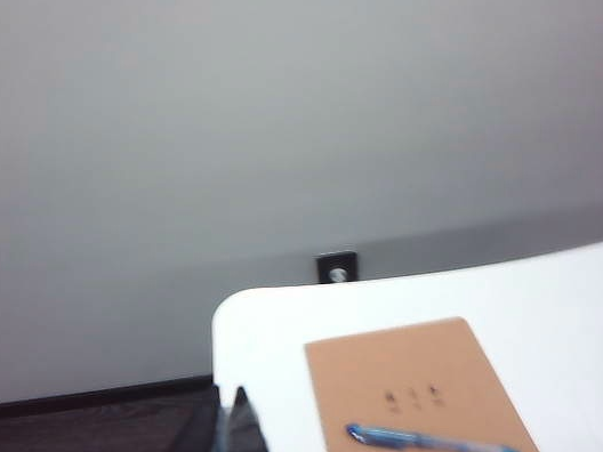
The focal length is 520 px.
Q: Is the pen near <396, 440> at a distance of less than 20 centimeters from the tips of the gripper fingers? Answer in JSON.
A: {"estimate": false}
